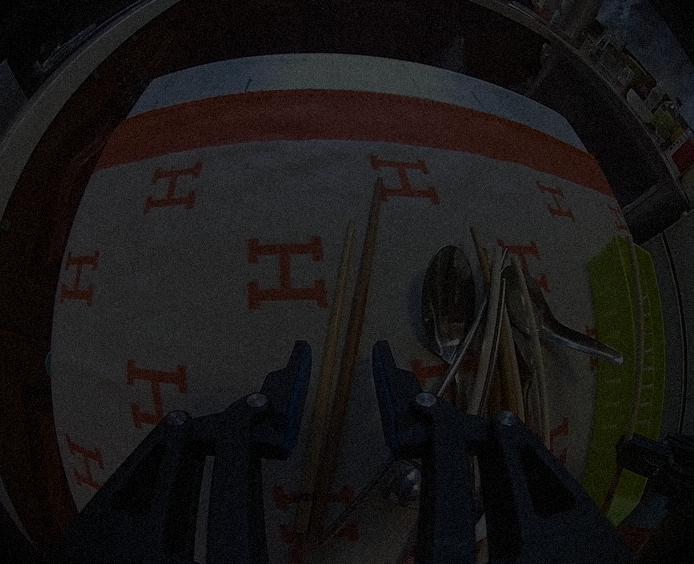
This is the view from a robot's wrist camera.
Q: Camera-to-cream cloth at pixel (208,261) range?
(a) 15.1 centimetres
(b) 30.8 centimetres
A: a
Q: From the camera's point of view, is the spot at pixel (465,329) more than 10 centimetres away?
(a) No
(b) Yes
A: b
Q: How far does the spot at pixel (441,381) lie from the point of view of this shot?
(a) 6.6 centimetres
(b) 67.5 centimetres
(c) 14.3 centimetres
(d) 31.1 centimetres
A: c
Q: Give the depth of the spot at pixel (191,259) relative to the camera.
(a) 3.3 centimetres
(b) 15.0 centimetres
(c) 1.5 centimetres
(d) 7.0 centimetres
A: b
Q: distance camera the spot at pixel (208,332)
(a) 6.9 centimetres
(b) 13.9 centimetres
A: b
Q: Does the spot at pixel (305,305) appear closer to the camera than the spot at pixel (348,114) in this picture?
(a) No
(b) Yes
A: b
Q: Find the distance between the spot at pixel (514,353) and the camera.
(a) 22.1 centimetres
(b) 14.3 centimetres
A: b
